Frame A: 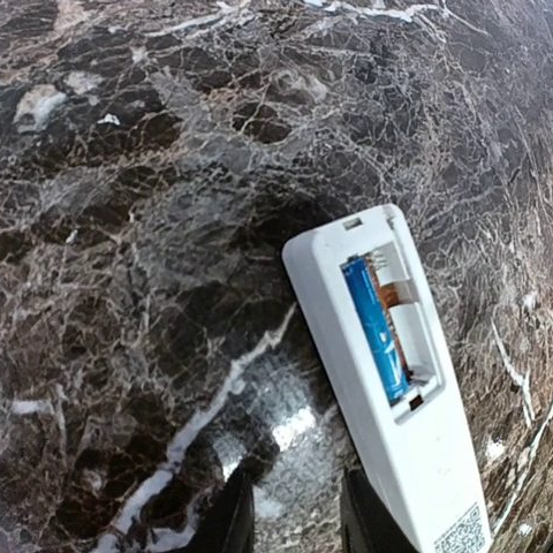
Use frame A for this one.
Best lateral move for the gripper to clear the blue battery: left.
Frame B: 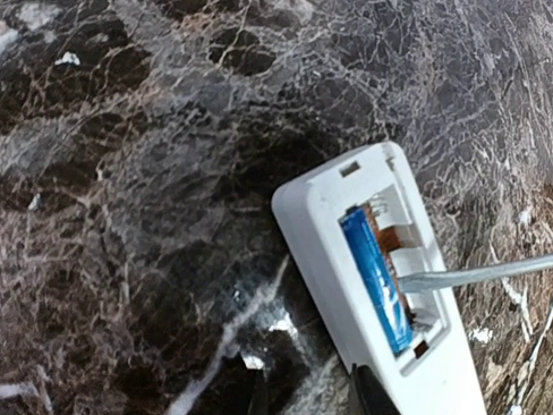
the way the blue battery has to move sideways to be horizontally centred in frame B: left.
